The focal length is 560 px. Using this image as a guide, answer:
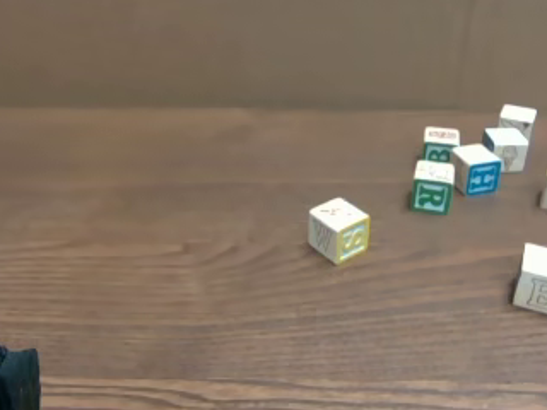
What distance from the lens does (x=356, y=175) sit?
491mm

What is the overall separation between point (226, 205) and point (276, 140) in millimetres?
126

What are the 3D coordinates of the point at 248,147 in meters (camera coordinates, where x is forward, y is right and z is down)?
(0.540, -0.024, -0.056)

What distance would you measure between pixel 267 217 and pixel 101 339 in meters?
0.158

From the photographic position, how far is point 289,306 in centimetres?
35.3

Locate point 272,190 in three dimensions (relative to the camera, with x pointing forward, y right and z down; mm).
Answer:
(473, 0, -13)

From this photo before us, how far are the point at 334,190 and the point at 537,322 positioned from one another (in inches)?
7.62

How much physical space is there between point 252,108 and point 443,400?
41.0 cm

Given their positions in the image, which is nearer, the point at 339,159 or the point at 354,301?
the point at 354,301

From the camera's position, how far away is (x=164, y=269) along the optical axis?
1.269 ft

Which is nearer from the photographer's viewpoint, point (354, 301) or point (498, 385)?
point (498, 385)

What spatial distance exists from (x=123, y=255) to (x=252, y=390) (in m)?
0.152

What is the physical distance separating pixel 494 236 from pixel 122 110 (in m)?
0.419

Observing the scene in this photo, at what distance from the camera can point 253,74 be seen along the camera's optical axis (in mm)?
629

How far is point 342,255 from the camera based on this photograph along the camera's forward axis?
1.264ft

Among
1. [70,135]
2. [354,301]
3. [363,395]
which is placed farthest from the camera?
[70,135]

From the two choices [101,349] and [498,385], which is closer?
[498,385]

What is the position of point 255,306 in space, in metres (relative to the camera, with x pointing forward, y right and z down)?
(0.353, -0.011, 0.064)

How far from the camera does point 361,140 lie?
0.551 meters

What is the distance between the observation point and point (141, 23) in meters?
0.615

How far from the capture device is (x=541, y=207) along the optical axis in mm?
441

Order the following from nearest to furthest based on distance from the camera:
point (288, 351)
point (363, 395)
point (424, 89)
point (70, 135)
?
1. point (363, 395)
2. point (288, 351)
3. point (70, 135)
4. point (424, 89)

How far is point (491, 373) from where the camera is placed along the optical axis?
30.5 cm
